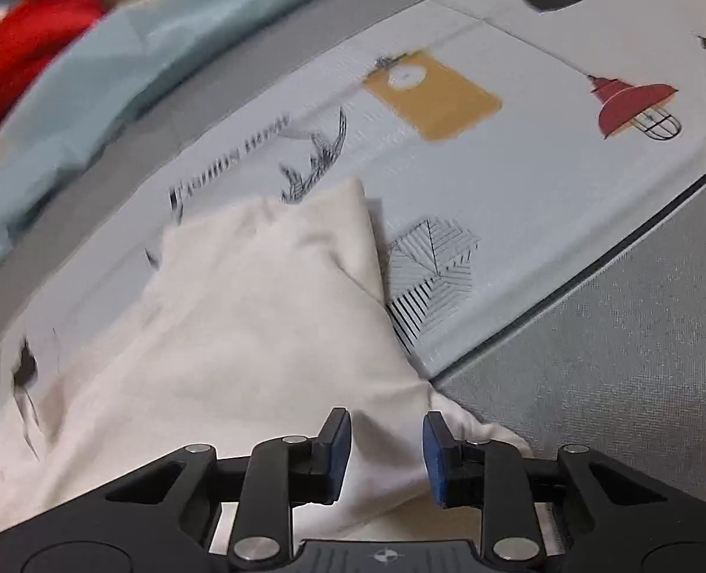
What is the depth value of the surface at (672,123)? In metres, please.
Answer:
0.210
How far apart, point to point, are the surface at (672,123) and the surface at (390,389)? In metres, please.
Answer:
0.239
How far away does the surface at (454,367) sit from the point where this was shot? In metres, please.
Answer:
0.197
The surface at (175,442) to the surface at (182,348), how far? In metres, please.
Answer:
0.060
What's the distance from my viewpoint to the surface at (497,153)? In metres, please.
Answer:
0.247
